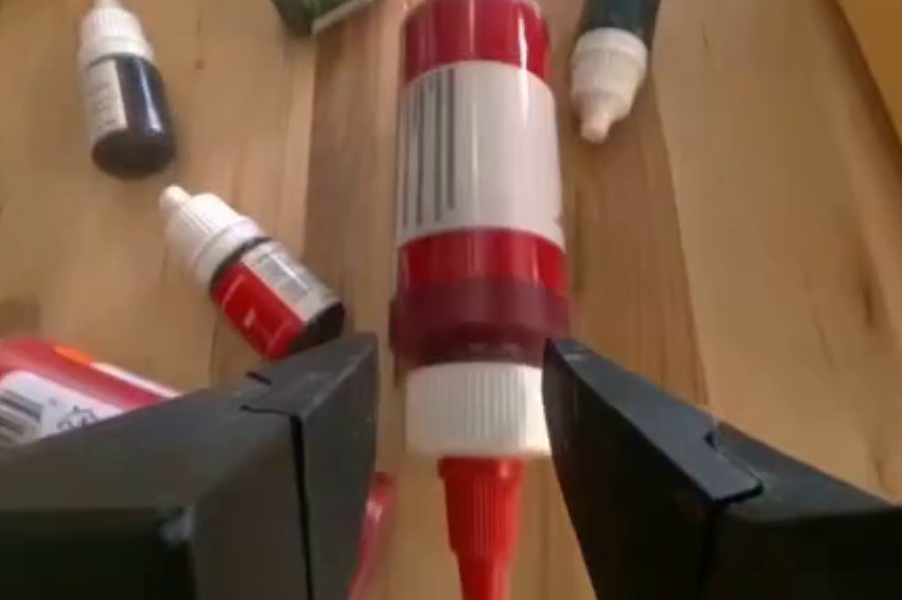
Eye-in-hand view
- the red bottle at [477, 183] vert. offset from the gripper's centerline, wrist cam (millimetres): 23 up
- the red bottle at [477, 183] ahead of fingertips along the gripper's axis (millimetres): 26
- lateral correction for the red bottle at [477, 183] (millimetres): 3 right
